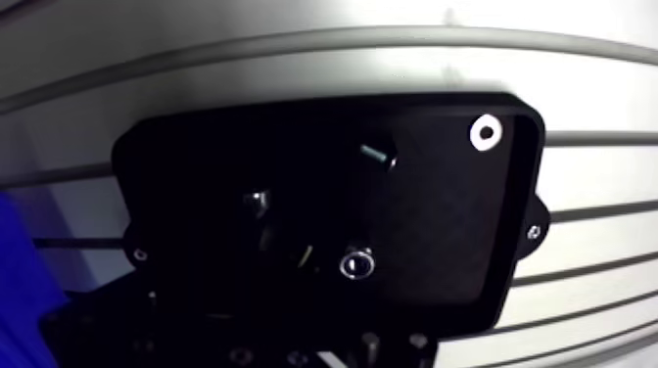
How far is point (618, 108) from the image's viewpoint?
0.15m

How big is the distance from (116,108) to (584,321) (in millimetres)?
360

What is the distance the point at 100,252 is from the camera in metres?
0.21

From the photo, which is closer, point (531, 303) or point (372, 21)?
point (372, 21)

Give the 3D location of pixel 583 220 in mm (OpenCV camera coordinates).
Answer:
(160, 17, 193)

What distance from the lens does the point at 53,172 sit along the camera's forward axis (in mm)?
184

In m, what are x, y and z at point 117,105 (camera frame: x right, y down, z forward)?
(-0.102, -0.044, 0.161)

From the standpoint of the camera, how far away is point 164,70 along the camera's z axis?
0.508 ft

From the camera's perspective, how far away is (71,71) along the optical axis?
0.495 feet

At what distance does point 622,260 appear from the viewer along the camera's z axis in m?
0.21

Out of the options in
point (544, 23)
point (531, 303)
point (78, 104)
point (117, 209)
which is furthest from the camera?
point (531, 303)

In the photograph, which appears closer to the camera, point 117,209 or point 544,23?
point 544,23

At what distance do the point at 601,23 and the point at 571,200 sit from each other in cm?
10.2

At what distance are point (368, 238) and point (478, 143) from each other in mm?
73

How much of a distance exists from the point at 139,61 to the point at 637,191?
0.979 ft

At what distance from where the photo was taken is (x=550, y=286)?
0.22 meters

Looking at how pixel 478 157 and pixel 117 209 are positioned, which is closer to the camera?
pixel 478 157

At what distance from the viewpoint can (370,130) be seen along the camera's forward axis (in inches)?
6.46

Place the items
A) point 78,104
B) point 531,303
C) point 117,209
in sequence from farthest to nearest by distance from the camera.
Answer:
point 531,303
point 117,209
point 78,104

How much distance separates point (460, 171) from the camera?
0.17m

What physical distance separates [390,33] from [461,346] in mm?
222

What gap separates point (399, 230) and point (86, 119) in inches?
6.87

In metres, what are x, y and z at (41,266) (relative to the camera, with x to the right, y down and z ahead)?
(-0.207, 0.053, 0.213)
